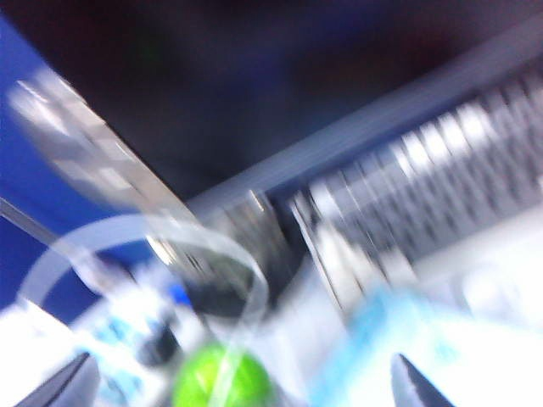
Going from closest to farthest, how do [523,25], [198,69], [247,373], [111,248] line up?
1. [198,69]
2. [523,25]
3. [247,373]
4. [111,248]

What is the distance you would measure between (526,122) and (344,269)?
212mm

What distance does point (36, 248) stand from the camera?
1.442 ft

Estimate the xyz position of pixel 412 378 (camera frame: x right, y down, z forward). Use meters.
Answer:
(0.030, 0.039, 0.086)

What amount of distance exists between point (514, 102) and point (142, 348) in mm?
406

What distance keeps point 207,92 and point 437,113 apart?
28.0 cm

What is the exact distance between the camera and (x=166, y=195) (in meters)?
0.311

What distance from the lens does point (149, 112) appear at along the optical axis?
0.679 feet

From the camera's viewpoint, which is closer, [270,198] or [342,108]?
[342,108]

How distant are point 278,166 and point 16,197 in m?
0.308

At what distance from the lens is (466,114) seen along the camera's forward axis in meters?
0.381

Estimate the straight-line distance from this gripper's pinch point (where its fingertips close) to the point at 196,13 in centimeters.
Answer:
15.3

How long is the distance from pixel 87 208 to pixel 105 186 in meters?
0.158

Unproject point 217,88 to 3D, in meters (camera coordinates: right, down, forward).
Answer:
(-0.033, -0.062, 0.207)

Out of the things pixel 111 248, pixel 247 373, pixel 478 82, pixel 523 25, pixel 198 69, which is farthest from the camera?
pixel 111 248

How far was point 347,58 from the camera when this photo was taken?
0.702 feet

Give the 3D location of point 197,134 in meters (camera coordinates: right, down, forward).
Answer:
(-0.047, -0.041, 0.224)

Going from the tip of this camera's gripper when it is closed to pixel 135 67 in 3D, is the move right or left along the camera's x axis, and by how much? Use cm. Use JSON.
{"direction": "left", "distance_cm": 6.0}

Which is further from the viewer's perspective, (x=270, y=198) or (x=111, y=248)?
(x=111, y=248)

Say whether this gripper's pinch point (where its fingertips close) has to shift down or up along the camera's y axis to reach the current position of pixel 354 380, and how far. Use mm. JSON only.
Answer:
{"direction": "down", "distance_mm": 90}

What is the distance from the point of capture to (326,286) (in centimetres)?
34.9

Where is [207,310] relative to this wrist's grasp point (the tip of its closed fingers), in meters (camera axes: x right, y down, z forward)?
(-0.064, 0.071, 0.302)

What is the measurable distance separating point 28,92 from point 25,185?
0.167 m

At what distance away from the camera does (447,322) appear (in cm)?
28.1

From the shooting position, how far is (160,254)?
366 mm

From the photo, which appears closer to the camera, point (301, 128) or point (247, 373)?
point (301, 128)

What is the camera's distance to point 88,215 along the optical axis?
0.439 meters
